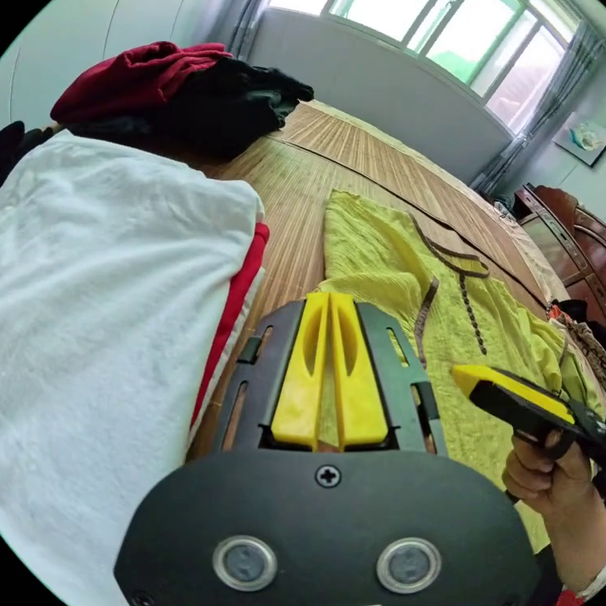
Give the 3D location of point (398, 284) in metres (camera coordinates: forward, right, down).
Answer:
(0.314, 0.141, -0.027)

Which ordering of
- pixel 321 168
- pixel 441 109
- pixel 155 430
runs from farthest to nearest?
pixel 441 109 > pixel 321 168 > pixel 155 430

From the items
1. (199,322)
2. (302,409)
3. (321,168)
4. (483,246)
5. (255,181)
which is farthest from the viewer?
(483,246)

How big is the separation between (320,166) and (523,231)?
203.2cm

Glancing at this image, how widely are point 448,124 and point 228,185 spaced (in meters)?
2.727

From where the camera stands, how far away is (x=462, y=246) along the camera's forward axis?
578 millimetres

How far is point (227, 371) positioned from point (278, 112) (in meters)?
0.489

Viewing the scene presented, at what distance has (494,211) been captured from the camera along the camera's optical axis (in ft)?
4.411

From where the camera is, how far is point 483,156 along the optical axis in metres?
1.741

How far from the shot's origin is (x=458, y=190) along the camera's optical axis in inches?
44.28

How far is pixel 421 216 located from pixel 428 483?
27.31 inches

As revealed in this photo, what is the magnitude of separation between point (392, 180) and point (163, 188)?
0.699m

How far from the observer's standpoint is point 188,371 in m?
0.139

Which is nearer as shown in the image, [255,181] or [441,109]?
[255,181]

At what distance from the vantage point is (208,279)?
0.593 ft

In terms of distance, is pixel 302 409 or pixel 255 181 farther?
pixel 255 181

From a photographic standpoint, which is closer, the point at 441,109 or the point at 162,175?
the point at 162,175

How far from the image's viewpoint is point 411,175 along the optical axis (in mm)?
823

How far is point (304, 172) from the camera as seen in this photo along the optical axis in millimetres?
468

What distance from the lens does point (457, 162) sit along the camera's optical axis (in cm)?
189.6

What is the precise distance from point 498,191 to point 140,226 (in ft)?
10.811

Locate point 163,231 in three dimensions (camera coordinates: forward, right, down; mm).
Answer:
(187, -133, -65)

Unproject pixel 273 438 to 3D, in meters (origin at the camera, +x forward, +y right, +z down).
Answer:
(0.064, -0.010, 0.043)
